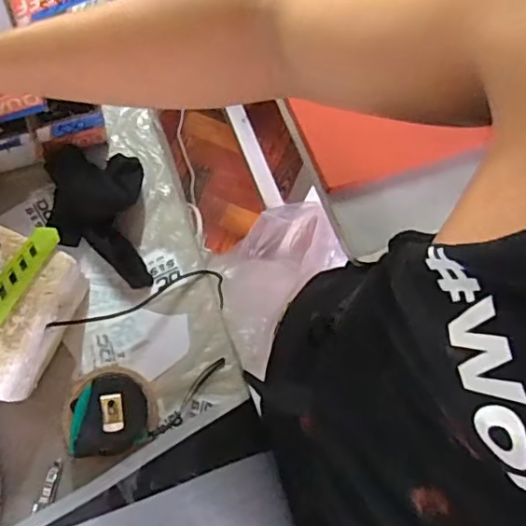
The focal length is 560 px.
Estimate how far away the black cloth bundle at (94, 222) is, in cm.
62.3
